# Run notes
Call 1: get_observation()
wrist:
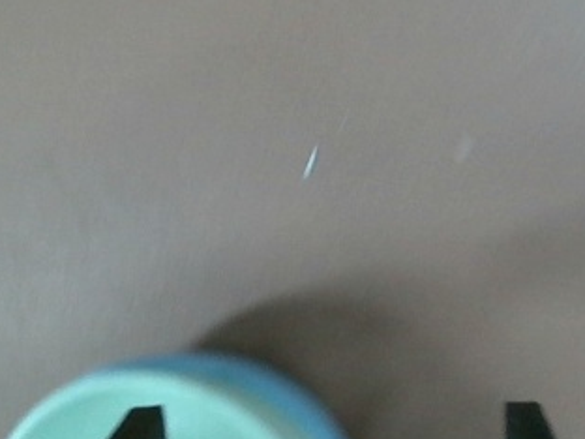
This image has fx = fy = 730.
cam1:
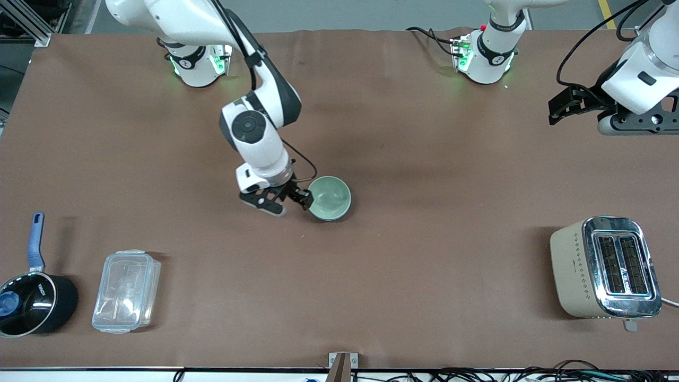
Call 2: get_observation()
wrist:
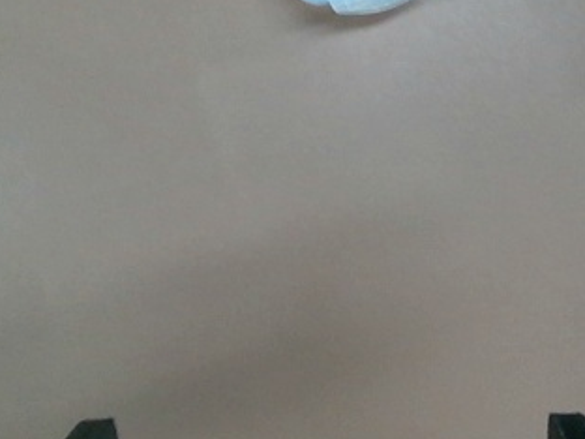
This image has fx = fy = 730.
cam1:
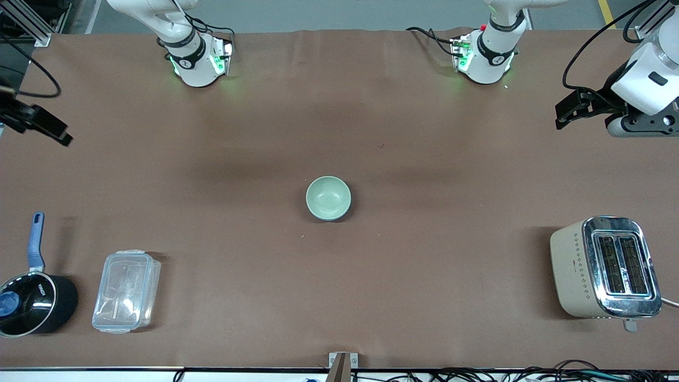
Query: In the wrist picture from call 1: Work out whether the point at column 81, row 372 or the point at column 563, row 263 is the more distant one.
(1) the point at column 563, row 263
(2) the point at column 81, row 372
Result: (2)
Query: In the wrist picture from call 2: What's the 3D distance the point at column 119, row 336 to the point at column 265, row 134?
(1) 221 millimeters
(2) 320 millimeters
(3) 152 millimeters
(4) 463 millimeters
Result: (1)
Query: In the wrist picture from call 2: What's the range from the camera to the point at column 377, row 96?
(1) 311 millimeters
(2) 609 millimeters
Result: (2)
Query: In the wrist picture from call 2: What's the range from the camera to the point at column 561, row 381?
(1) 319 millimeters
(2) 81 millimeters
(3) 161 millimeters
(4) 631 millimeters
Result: (4)
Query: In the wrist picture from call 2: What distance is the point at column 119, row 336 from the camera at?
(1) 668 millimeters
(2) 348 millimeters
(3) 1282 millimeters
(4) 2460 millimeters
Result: (1)
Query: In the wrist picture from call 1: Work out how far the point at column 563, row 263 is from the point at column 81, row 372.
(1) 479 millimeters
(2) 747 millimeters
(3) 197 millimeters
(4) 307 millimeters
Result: (3)
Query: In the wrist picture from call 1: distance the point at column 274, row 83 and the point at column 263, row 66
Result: 8 millimeters
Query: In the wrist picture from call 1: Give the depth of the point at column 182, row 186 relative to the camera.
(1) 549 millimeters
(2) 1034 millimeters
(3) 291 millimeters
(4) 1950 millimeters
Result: (3)
